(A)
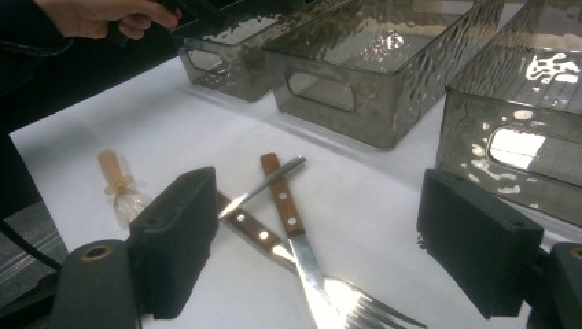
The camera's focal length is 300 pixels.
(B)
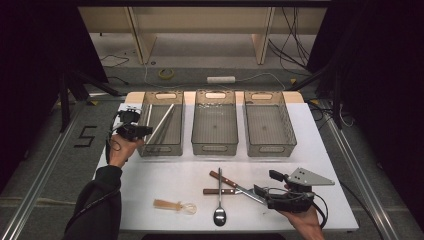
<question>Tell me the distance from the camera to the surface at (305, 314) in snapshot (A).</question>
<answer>~7.1 inches</answer>
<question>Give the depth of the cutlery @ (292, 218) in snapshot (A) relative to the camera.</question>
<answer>~8.7 inches</answer>
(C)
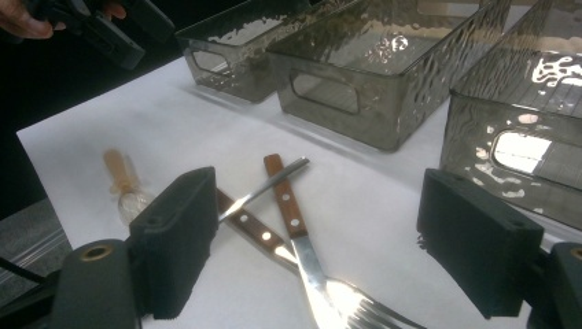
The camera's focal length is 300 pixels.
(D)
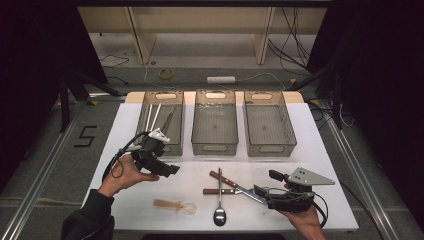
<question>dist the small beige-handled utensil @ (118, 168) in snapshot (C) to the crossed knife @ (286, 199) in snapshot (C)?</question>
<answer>~7.8 inches</answer>
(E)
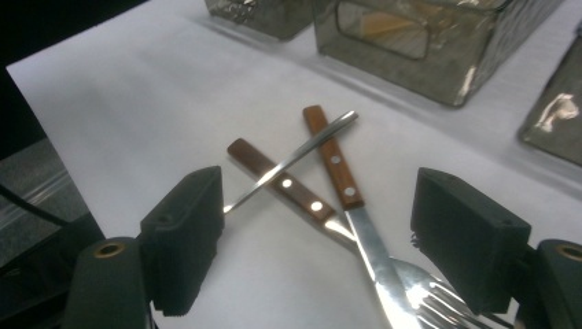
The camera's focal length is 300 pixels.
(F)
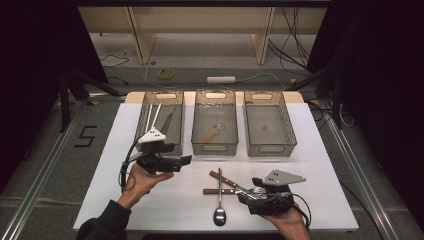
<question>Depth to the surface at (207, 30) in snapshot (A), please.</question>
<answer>~17.5 inches</answer>
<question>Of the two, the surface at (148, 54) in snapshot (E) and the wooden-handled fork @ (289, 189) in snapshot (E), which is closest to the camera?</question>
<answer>the wooden-handled fork @ (289, 189) in snapshot (E)</answer>
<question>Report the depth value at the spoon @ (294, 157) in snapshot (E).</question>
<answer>~8.1 inches</answer>
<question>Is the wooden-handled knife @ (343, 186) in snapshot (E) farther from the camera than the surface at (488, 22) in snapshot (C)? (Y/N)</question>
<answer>N</answer>
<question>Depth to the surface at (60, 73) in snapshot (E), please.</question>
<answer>~14.2 inches</answer>
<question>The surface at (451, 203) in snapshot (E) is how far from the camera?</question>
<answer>~3.2 inches</answer>
